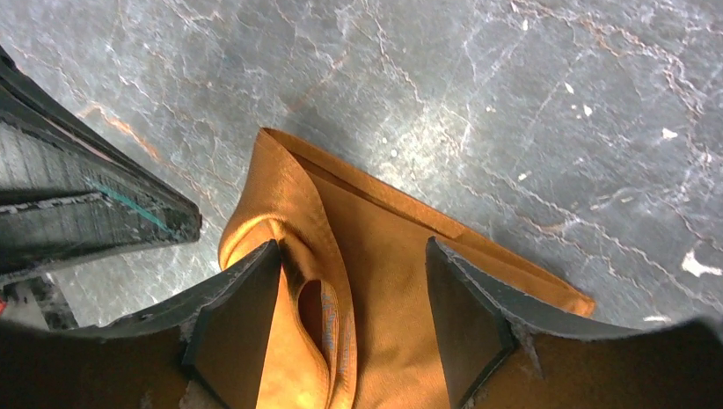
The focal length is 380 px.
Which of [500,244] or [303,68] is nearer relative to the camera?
[500,244]

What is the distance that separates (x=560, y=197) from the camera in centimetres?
14.7

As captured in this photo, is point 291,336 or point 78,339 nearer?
point 78,339

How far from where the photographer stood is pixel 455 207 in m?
0.165

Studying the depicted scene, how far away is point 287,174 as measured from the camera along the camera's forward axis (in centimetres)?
16.4

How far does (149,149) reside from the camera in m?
0.246

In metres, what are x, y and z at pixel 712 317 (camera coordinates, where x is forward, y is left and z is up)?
(0.130, -0.119, -0.038)

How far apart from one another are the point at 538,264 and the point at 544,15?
0.096m

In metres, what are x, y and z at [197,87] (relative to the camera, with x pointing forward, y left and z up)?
(0.224, 0.098, 0.070)

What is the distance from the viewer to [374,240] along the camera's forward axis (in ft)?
0.586

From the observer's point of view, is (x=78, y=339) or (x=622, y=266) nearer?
(x=78, y=339)

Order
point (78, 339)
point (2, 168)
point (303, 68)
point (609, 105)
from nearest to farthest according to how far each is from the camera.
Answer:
point (78, 339) < point (2, 168) < point (609, 105) < point (303, 68)

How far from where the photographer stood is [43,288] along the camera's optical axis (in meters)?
0.312

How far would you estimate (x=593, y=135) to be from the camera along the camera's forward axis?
0.141 m

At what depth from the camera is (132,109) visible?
0.251 m

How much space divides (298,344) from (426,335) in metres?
0.060

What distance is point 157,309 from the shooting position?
8.3 centimetres

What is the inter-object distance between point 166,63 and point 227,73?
5.2cm

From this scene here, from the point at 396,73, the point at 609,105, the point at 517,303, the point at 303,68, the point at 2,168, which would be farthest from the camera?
the point at 303,68

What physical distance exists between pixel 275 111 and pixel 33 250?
119mm

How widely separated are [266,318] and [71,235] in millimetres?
74

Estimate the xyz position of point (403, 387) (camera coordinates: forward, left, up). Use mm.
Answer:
(176, -19, -85)

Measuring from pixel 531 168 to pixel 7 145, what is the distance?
178 millimetres
